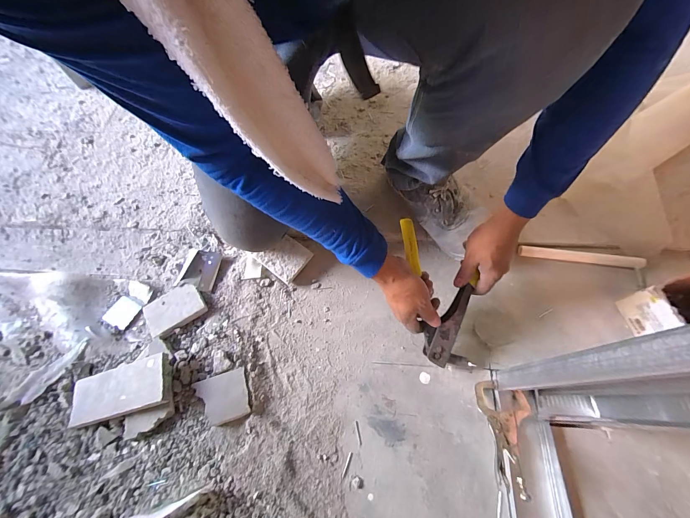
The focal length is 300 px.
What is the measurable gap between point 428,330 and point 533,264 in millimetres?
284

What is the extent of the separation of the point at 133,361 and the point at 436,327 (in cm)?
52.8

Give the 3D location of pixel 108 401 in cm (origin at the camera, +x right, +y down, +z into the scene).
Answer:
(-38.1, 22.9, 47.9)

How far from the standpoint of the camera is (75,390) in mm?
497

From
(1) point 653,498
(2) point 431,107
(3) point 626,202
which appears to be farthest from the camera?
(3) point 626,202

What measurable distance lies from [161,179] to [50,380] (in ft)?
1.526

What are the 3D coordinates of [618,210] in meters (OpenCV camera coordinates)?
(0.561, -0.099, 0.612)

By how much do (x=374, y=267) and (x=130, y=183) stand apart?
2.227 ft

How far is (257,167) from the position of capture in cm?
32.7

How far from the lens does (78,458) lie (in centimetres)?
46.7

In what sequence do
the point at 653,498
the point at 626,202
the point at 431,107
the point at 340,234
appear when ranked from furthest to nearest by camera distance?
the point at 626,202 → the point at 653,498 → the point at 340,234 → the point at 431,107

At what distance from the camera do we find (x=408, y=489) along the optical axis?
453mm

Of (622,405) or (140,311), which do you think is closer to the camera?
(622,405)

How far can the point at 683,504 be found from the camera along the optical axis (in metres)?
0.438

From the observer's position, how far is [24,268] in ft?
2.096

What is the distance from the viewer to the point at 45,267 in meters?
0.639

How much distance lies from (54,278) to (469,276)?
2.719 ft

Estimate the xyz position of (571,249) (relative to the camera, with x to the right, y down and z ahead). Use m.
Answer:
(0.460, -0.020, 0.606)

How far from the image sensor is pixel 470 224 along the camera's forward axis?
57.3cm

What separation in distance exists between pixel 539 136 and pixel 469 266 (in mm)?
200

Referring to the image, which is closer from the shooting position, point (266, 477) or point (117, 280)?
point (266, 477)

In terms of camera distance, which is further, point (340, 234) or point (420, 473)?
point (420, 473)

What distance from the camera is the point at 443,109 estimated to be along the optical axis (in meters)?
0.298
